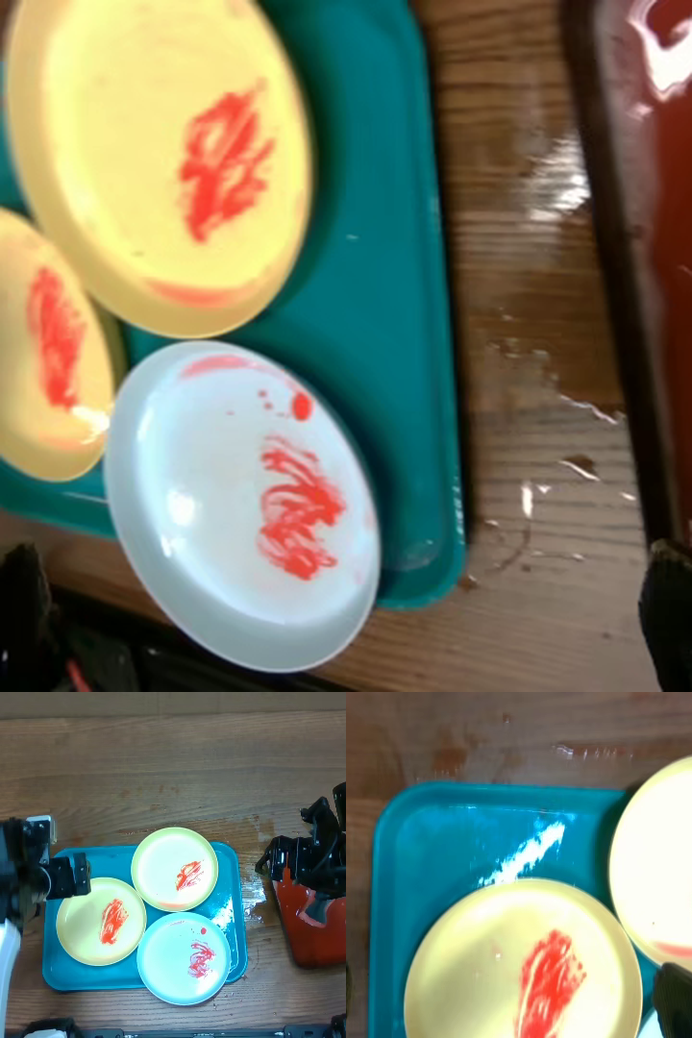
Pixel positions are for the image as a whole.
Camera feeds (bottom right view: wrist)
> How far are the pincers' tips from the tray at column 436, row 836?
About 6.9 inches
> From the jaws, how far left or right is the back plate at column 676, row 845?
5.9 inches right
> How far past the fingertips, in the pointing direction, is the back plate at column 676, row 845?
About 7.1 inches
